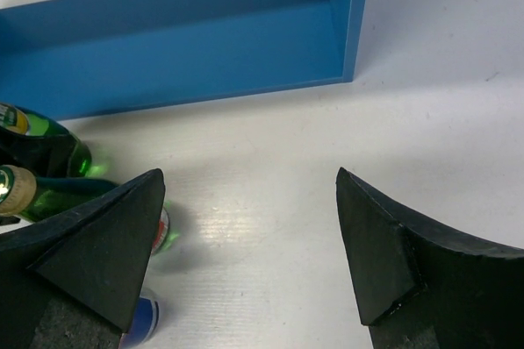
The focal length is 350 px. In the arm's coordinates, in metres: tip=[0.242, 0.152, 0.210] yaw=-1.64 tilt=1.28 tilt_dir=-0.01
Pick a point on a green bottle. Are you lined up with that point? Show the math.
Green bottle: at (20, 121)
Where the gripper would land, going straight down: (296, 236)
Gap right in the picture: about -0.224 m
Gap up in the picture: about 0.086 m
Picture right, in the arm's axes = (cos(yaw), sin(yaw)) = (cos(-1.64), sin(-1.64)) = (-0.069, -0.998)
Picture up, in the arm's axes = (-sin(yaw), cos(yaw)) = (0.998, -0.069)
Move = gap right * picture right + gap up * picture up = -0.224 * (-0.069, -0.998) + 0.086 * (0.998, -0.069) = (0.101, 0.218) m
Goal = tip + move = (0.242, 0.152) + (0.101, 0.218) = (0.343, 0.370) m
Length of the move = sqrt(0.101^2 + 0.218^2) = 0.240 m
Lined up (within 0.02 m)? 0.240 >= 0.02, so no
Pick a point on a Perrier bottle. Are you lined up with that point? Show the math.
Perrier bottle: at (9, 190)
Where the gripper would land, going straight down: (296, 236)
Gap right in the picture: about -0.142 m
Gap up in the picture: about 0.004 m
Picture right, in the arm's axes = (cos(yaw), sin(yaw)) = (cos(-1.64), sin(-1.64)) = (-0.069, -0.998)
Picture up, in the arm's axes = (-sin(yaw), cos(yaw)) = (0.998, -0.069)
Move = gap right * picture right + gap up * picture up = -0.142 * (-0.069, -0.998) + 0.004 * (0.998, -0.069) = (0.014, 0.141) m
Goal = tip + move = (0.242, 0.152) + (0.014, 0.141) = (0.256, 0.293) m
Length of the move = sqrt(0.014^2 + 0.141^2) = 0.142 m
Lined up (within 0.02 m)? 0.142 >= 0.02, so no
